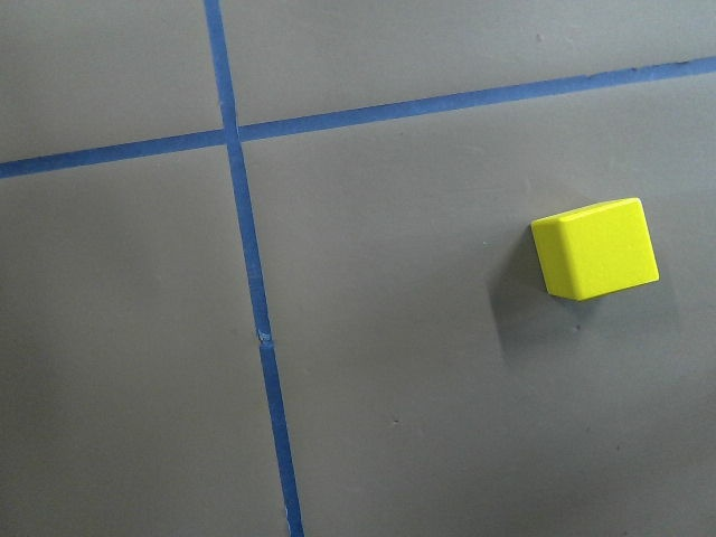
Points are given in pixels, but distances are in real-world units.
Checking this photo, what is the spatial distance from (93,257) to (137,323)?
0.051 metres

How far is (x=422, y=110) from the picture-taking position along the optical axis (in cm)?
33.7

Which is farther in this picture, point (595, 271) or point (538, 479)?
point (538, 479)

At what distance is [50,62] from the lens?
331 millimetres

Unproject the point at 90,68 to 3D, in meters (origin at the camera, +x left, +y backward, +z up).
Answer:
(0.172, -0.332, 0.130)

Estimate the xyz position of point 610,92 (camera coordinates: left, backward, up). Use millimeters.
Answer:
(-164, -339, 117)

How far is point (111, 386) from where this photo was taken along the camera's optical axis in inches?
13.38

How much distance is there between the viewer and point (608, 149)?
13.41 inches

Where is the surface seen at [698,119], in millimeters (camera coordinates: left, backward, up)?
(-224, -341, 100)

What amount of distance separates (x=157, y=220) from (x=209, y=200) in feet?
0.119

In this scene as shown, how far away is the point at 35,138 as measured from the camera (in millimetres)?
333

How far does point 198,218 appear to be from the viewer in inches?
13.27

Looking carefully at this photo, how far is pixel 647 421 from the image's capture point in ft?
1.146

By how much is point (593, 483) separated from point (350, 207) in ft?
0.810

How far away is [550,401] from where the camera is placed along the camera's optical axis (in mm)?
347

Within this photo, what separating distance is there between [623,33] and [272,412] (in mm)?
338

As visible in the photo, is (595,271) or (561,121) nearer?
(595,271)

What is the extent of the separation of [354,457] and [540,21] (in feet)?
1.016

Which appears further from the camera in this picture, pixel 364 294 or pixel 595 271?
pixel 364 294

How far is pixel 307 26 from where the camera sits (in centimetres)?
33.3

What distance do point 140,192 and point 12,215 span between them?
0.084 meters
